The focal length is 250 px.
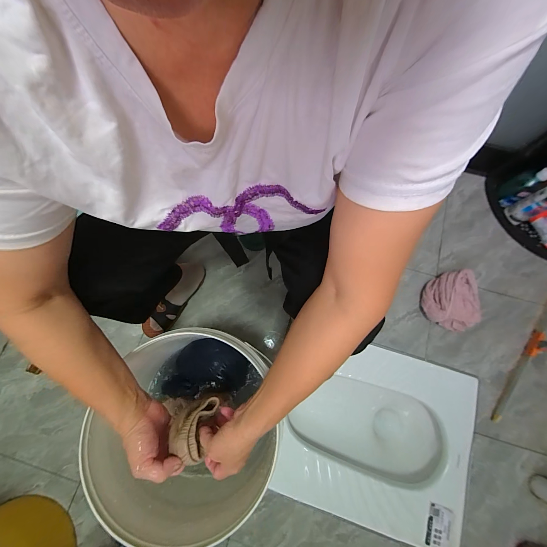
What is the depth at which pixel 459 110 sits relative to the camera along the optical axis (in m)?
0.126

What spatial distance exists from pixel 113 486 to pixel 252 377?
27.8 centimetres

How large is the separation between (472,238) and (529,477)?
647mm

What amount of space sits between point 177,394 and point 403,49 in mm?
607

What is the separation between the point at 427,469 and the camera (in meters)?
0.682

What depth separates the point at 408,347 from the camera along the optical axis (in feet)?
2.325

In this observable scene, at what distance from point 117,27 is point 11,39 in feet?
0.158

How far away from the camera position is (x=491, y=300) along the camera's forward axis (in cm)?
71.9

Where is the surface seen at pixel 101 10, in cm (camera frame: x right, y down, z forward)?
(-8.6, -13.2, 12.4)

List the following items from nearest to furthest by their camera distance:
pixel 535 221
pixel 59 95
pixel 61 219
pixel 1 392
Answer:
pixel 59 95
pixel 61 219
pixel 1 392
pixel 535 221

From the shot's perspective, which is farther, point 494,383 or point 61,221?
point 494,383

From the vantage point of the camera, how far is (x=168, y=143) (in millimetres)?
189

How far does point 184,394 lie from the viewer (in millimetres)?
526

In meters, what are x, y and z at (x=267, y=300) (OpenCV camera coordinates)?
(-0.019, 0.083, 0.749)

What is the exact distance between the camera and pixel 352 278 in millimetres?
222

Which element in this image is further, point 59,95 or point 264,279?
point 264,279

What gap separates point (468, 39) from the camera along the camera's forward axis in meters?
0.108

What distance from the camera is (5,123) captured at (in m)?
0.143

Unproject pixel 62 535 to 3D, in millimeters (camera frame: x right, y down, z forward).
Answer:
(-492, 612, 575)

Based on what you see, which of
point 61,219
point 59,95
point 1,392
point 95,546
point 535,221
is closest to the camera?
point 59,95

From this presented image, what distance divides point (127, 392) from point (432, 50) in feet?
1.437

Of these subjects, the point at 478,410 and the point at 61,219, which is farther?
the point at 478,410

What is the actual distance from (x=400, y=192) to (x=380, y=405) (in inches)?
33.40
